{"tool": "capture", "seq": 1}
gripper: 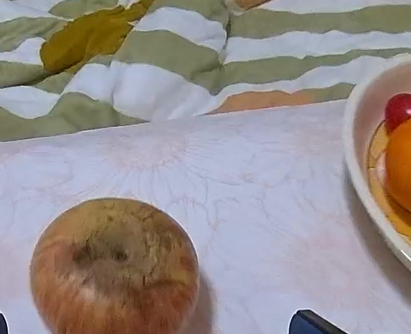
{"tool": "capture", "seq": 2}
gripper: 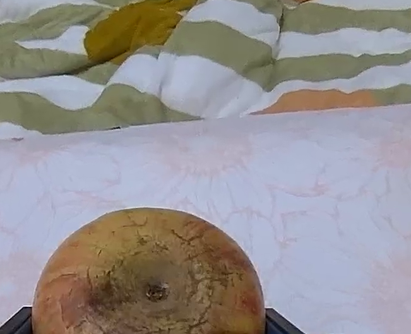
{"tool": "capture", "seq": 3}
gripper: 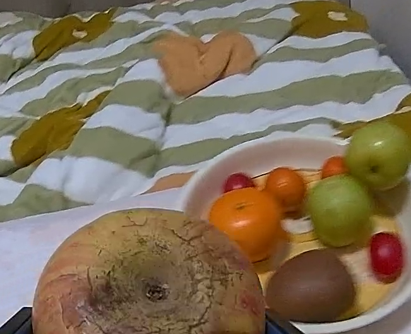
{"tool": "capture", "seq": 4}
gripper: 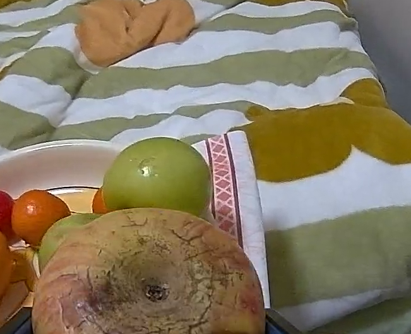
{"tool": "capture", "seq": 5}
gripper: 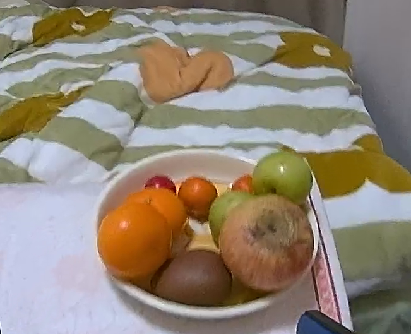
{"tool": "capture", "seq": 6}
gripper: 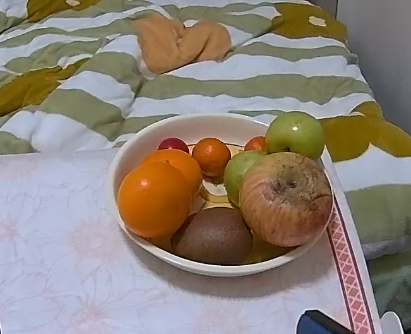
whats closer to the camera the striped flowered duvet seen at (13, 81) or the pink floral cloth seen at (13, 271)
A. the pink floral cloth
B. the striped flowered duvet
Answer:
A. the pink floral cloth
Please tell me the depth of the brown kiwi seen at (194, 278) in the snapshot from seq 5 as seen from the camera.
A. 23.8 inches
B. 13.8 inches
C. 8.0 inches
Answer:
B. 13.8 inches
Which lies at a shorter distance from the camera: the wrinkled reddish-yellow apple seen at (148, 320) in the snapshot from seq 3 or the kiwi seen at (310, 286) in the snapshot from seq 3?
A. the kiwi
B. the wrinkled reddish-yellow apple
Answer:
B. the wrinkled reddish-yellow apple
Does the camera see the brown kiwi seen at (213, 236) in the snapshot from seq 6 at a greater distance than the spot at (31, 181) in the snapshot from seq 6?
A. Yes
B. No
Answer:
B. No
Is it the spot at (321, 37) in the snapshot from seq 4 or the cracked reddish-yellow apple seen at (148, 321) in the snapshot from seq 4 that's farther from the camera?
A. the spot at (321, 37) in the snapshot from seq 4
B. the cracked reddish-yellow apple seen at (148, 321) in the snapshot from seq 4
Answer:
A. the spot at (321, 37) in the snapshot from seq 4
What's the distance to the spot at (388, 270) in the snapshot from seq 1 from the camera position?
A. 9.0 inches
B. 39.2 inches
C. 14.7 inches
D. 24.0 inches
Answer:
A. 9.0 inches
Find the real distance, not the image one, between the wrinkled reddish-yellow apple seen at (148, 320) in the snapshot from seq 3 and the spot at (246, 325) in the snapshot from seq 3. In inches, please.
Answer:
1.0 inches
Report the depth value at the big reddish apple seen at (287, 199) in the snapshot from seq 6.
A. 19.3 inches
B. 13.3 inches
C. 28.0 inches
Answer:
B. 13.3 inches
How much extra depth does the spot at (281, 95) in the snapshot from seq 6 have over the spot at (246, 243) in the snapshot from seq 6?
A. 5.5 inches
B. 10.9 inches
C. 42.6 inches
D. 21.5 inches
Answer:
D. 21.5 inches
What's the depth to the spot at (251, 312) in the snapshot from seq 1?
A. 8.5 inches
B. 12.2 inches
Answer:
A. 8.5 inches
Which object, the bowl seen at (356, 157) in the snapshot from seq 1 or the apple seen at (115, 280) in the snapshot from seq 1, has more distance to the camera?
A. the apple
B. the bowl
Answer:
B. the bowl
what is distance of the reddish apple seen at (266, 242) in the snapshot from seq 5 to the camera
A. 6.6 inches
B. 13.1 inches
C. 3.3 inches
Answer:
B. 13.1 inches
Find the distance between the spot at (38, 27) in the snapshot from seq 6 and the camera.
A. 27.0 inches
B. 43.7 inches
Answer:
B. 43.7 inches
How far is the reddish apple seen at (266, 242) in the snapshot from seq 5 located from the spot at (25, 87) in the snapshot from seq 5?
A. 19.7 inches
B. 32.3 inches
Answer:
B. 32.3 inches
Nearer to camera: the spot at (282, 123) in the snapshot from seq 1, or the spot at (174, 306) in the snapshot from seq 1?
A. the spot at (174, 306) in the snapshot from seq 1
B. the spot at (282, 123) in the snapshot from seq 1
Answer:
A. the spot at (174, 306) in the snapshot from seq 1
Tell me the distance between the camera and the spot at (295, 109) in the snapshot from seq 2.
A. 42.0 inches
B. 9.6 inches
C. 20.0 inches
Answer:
C. 20.0 inches
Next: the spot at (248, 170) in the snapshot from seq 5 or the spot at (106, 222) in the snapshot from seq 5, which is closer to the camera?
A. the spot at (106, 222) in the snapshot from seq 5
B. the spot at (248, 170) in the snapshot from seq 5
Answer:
A. the spot at (106, 222) in the snapshot from seq 5
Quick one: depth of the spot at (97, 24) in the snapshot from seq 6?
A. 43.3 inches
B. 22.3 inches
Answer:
A. 43.3 inches
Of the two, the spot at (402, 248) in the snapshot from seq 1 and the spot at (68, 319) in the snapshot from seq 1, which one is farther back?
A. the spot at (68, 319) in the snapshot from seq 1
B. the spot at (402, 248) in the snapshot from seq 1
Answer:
B. the spot at (402, 248) in the snapshot from seq 1
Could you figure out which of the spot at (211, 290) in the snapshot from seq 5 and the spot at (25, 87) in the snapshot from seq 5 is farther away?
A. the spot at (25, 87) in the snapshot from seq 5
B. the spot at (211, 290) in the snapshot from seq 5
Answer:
A. the spot at (25, 87) in the snapshot from seq 5
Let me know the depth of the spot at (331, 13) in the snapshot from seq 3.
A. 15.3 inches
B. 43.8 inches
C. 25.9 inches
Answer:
B. 43.8 inches
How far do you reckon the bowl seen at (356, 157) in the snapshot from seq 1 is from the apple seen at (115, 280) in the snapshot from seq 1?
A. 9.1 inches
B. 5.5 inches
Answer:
B. 5.5 inches
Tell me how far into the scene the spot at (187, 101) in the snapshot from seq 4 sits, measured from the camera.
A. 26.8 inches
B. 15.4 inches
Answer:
A. 26.8 inches
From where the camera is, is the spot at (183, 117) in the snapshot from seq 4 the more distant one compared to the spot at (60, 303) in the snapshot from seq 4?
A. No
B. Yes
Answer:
B. Yes
